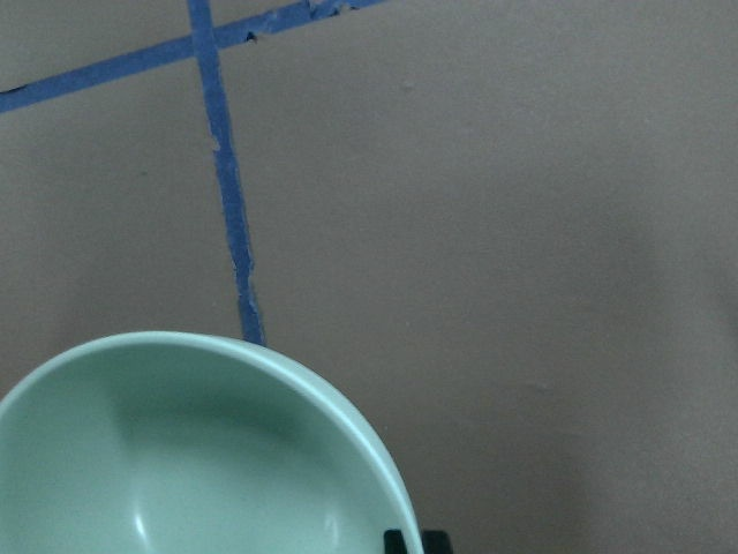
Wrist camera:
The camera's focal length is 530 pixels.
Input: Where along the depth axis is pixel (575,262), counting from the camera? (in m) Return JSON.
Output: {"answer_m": 0.198}
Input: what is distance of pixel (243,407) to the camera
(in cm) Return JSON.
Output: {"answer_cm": 18.2}
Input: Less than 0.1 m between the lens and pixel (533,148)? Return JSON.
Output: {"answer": false}
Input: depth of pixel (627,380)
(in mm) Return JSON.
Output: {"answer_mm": 194}
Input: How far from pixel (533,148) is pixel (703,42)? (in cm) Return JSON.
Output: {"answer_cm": 7.0}
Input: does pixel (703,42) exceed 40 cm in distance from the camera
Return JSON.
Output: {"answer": false}
